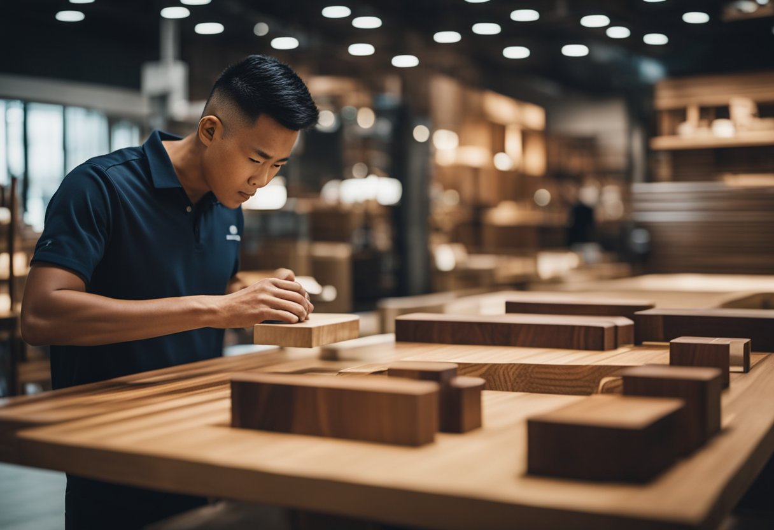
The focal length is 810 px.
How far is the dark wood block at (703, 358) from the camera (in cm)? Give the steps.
Edges: (669, 362), (729, 362)
Actual size ≈ 9.5 cm
Size in the image = 729 - 669 = 60 px
Depth = focal length × actual size / size in the image = 810 × 9.5 / 60 = 128.2 cm
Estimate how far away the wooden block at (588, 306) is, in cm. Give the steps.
Edges: (505, 301), (652, 308)
Actual size ≈ 35.0 cm
Size in the image = √((652 - 505)² + (308 - 301)²) = 147 px
Depth = focal length × actual size / size in the image = 810 × 35.0 / 147 = 192.9 cm
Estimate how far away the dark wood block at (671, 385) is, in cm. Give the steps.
Edges: (622, 393), (721, 393)
Actual size ≈ 11.7 cm
Size in the image = 721 - 622 = 99 px
Depth = focal length × actual size / size in the image = 810 × 11.7 / 99 = 95.7 cm
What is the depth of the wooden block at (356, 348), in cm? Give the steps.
Edges: (320, 357), (395, 339)
Actual size ≈ 15.3 cm
Size in the image = √((395 - 320)² + (357 - 339)²) = 77 px
Depth = focal length × actual size / size in the image = 810 × 15.3 / 77 = 160.9 cm
